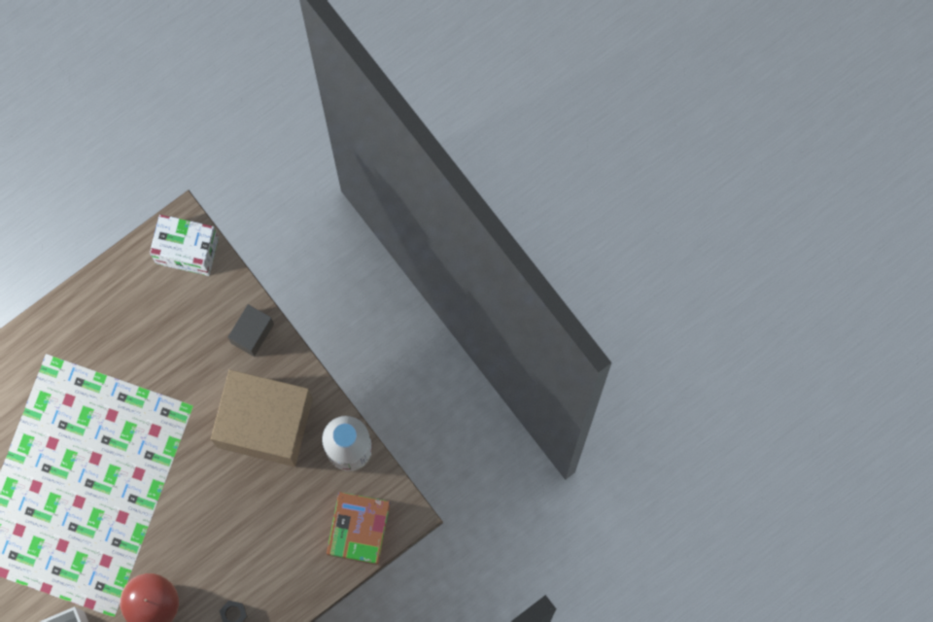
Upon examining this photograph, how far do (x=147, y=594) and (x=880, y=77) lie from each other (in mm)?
1572

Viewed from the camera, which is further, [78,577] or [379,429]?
[379,429]

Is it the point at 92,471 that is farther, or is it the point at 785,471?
the point at 785,471

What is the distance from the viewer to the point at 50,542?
350.4 cm

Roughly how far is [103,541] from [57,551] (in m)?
0.061

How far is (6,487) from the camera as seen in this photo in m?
3.517

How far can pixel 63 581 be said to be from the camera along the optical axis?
3495 mm

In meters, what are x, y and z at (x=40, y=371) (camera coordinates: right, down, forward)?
(-0.568, 0.081, 3.544)

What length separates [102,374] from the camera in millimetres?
3543

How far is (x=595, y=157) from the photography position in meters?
4.270

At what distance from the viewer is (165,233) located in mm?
3499

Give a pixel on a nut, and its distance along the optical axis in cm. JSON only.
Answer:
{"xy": [229, 605], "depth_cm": 347.2}

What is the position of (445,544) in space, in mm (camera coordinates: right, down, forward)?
(-33, 366, 4160)

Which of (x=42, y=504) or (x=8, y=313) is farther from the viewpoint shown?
(x=8, y=313)

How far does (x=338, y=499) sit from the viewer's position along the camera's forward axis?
3.484 meters

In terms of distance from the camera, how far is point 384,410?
13.773 ft

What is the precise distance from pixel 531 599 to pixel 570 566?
0.080m

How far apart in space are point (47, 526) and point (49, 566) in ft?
0.173

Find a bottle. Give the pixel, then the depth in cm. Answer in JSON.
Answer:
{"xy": [347, 443], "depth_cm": 338.8}
